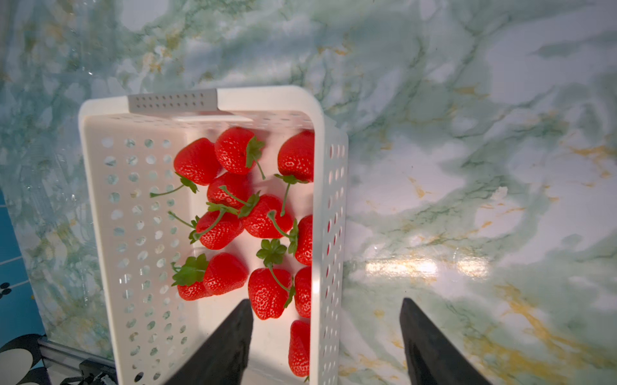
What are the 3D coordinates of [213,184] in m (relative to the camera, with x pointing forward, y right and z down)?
(0.197, -0.098, -0.003)

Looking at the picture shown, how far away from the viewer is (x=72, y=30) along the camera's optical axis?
0.927ft

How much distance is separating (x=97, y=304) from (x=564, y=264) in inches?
22.93

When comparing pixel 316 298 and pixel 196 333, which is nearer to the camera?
pixel 316 298

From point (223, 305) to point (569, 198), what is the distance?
323 mm

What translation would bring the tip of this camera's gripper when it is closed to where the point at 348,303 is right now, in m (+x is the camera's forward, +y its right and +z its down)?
(0.102, 0.025, 0.048)

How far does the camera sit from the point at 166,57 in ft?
0.759

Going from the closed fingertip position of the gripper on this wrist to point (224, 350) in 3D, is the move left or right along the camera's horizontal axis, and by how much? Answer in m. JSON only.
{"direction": "left", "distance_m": 0.031}

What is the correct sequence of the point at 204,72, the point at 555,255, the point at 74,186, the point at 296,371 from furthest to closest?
the point at 74,186 > the point at 204,72 > the point at 296,371 > the point at 555,255

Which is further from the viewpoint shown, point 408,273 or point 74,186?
point 74,186

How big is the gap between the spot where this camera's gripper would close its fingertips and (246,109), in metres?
0.099

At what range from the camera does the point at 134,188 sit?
0.202 meters

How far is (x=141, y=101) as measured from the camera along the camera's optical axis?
0.138 m

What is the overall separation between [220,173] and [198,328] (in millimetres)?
201

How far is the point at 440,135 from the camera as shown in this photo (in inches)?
6.16

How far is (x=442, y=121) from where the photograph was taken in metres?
0.155

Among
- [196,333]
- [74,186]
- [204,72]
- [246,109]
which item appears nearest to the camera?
[246,109]

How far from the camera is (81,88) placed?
0.293m

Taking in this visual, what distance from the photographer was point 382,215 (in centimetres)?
17.7

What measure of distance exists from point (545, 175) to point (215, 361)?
20.0cm

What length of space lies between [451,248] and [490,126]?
0.085 m

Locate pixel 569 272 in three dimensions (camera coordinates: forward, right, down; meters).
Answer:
(0.141, 0.164, 0.052)

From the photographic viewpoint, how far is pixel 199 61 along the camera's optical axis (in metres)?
0.217

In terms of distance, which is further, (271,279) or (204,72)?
(204,72)

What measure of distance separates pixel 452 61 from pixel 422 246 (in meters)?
0.127

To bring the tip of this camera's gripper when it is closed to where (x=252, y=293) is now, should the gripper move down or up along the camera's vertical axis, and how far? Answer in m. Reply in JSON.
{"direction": "down", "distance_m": 0.038}

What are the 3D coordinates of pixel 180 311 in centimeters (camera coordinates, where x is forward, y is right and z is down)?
(25.2, -16.5, 13.5)
